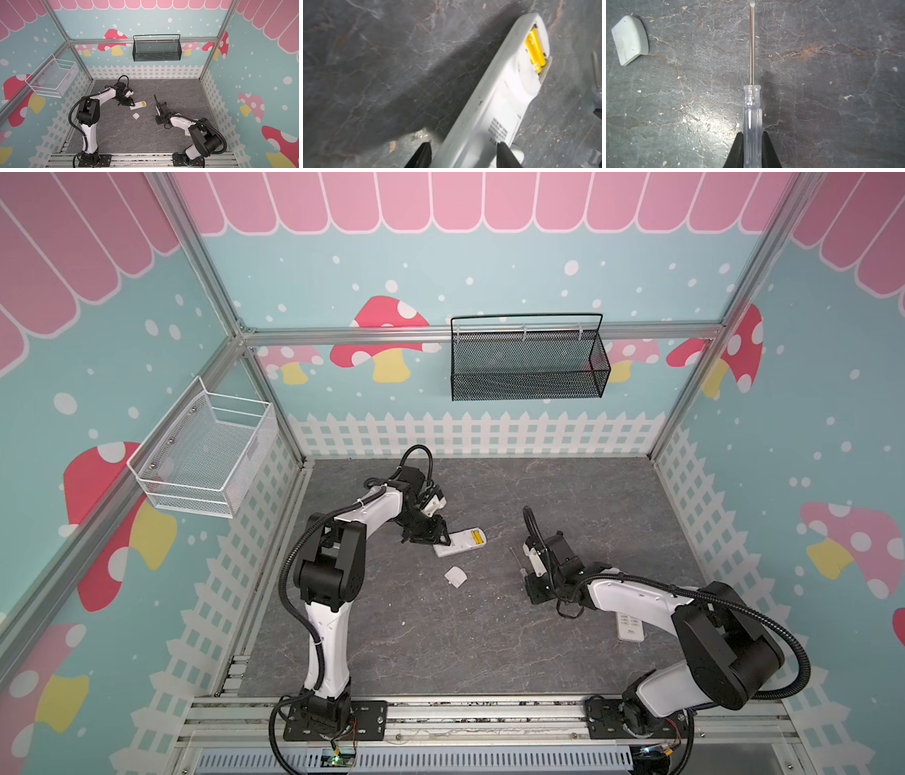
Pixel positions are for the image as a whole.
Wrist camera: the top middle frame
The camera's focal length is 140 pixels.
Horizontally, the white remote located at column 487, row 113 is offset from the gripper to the right.
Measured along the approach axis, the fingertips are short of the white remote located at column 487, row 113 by 0.5 centimetres.
